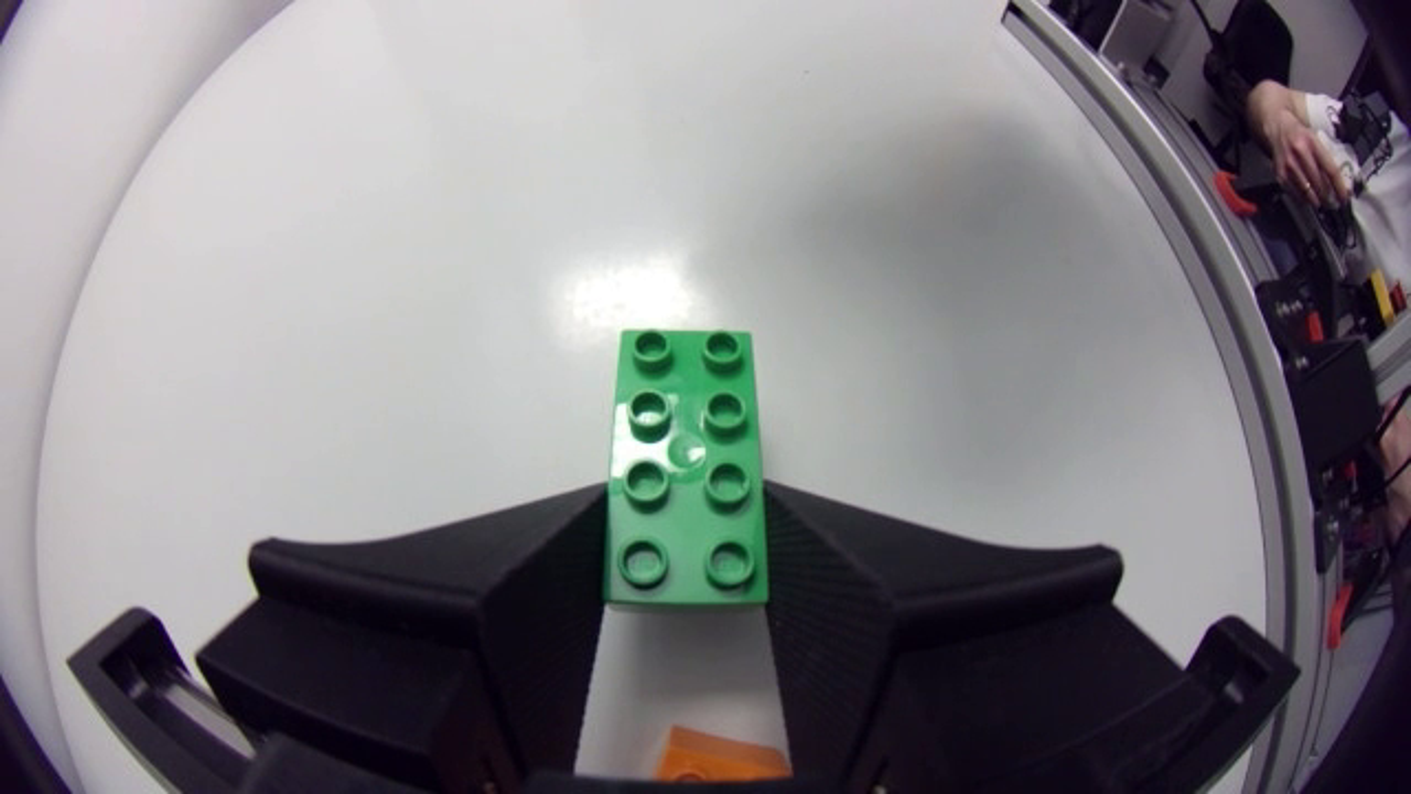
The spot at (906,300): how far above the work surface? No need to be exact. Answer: It's 0 centimeters up.
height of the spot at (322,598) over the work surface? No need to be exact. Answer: It's 10 centimeters up.
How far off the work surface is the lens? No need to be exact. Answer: It's 14 centimeters up.
